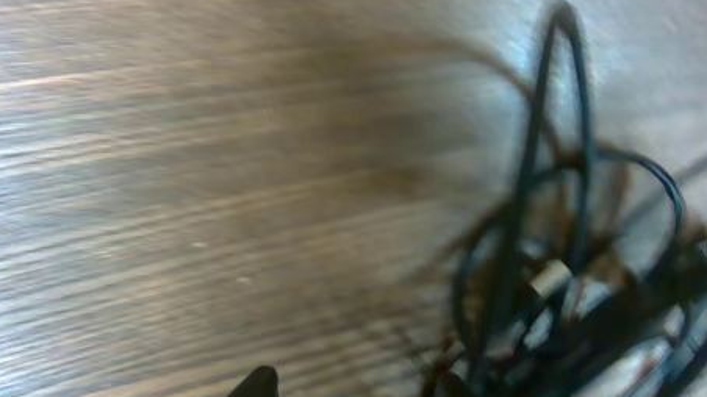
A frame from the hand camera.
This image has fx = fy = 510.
> the camera and the spot at pixel (x=282, y=379) more than 9.7 centimeters apart?
[a] No
[b] Yes
b
> I want the one farther from the camera, the spot at pixel (x=280, y=344) or the spot at pixel (x=27, y=225).
[a] the spot at pixel (x=27, y=225)
[b] the spot at pixel (x=280, y=344)
b
> How far is the spot at pixel (x=282, y=379) from the spot at pixel (x=61, y=304)?
[a] 6.1 centimeters
[b] 11.7 centimeters
a
